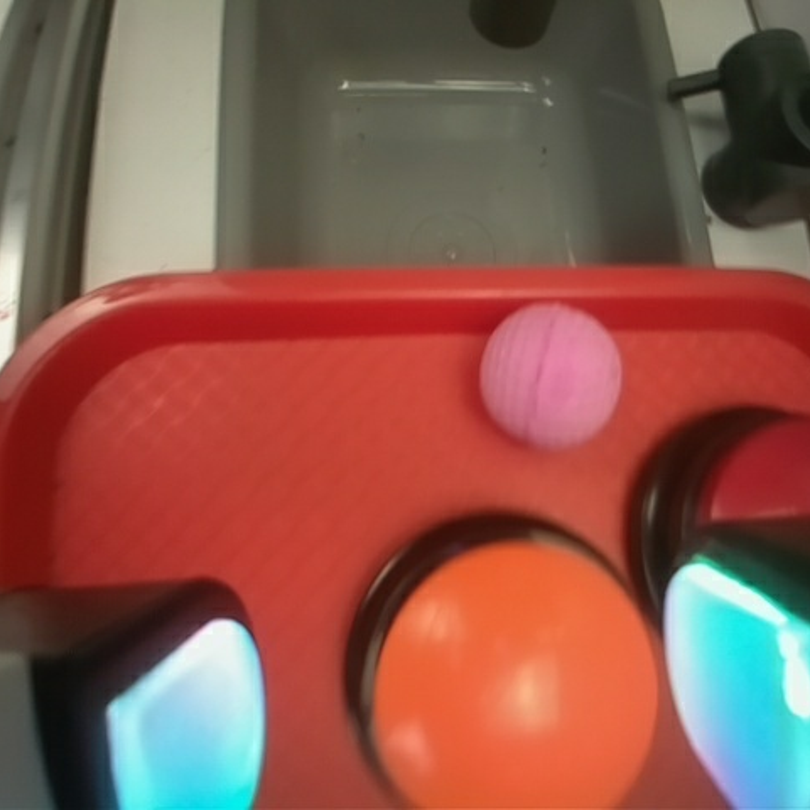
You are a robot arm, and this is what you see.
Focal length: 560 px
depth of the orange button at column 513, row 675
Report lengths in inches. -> 5.1 inches
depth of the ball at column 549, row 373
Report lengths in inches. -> 5.6 inches
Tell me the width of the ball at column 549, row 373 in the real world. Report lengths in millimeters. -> 38 millimeters
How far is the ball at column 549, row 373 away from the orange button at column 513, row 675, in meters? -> 0.074 meters
